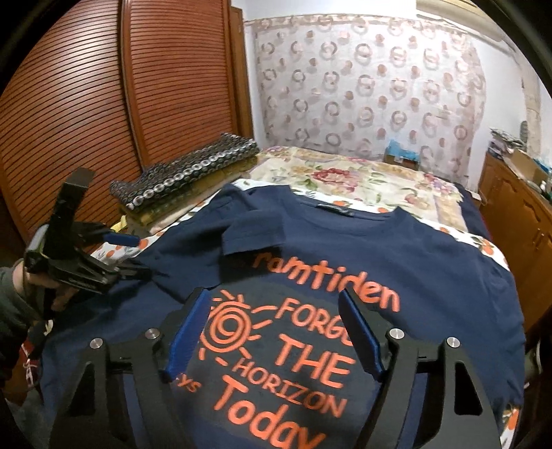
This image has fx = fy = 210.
**For this image, is the point at [306, 179] less than 65 centimeters away from the camera? True or false?**
false

**Compared to the point at [331, 389], how much farther from the lens is the navy T-shirt at [397, 255]?**
About 7.2 centimeters.

**Which is the closer of the two, the point at [345, 81] or the floral blanket at [362, 180]?**
The closer one is the floral blanket at [362, 180].

**Taking depth into account, what's the distance between the point at [306, 179] and the point at [295, 220]?**
approx 74.2 centimeters

